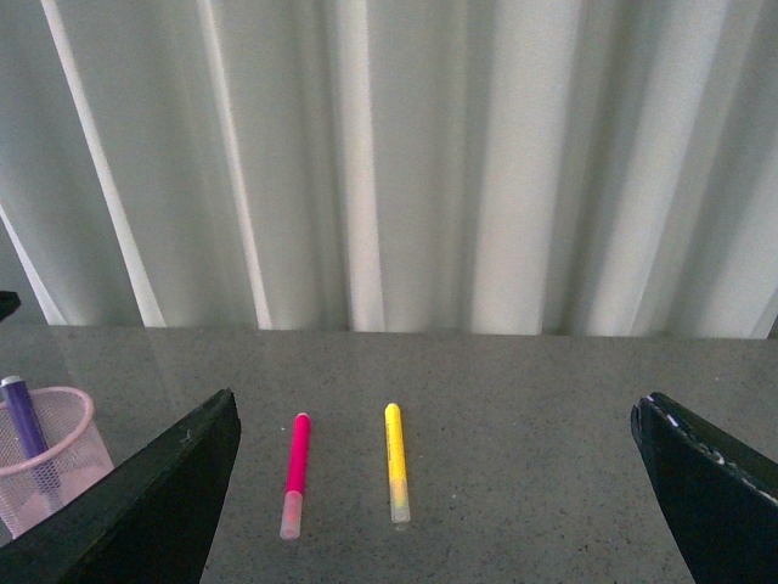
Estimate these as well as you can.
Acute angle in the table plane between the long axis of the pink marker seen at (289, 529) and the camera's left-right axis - 87°
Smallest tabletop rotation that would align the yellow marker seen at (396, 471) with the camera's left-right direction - 87°
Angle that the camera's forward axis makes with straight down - 62°
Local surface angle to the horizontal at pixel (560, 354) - 0°
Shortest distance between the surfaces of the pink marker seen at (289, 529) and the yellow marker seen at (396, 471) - 7.4 cm
